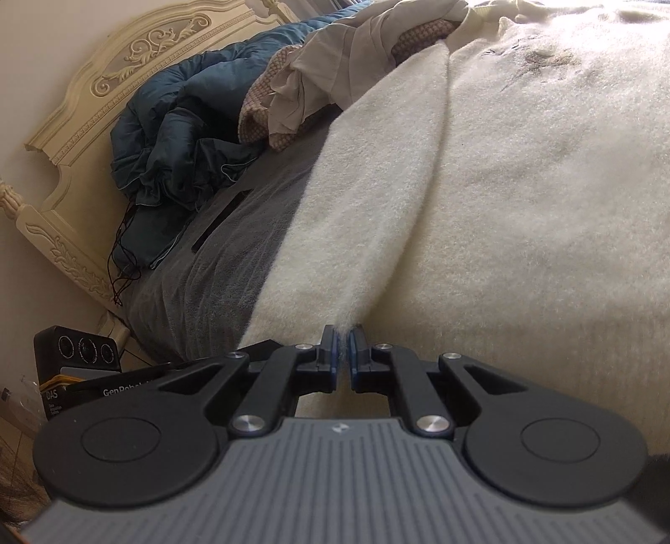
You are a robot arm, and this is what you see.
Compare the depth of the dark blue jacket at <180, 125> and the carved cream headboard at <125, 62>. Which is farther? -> Probably the carved cream headboard.
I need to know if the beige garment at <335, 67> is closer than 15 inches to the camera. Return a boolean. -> false
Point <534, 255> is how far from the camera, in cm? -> I'd estimate 13.4 centimeters.
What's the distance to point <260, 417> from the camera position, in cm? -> Around 6.2 centimeters.
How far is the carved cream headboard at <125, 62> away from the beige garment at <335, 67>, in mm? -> That's roughly 1089 millimeters.
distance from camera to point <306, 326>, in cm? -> 16.8 centimeters or so.
